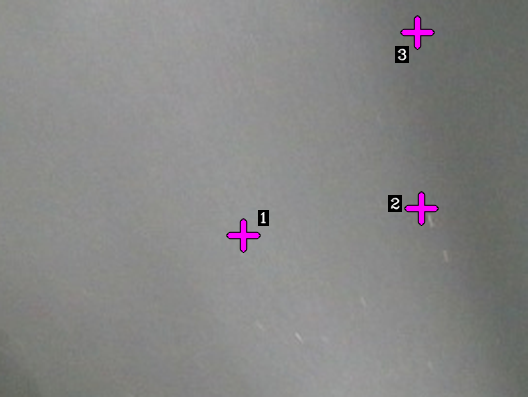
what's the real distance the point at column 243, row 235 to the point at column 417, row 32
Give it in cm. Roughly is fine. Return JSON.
{"result_cm": 14}
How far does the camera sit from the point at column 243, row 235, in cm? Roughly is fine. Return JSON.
{"result_cm": 41}
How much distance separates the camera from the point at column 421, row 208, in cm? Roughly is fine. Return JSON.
{"result_cm": 43}
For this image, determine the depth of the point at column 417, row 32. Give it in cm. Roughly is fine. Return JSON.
{"result_cm": 41}
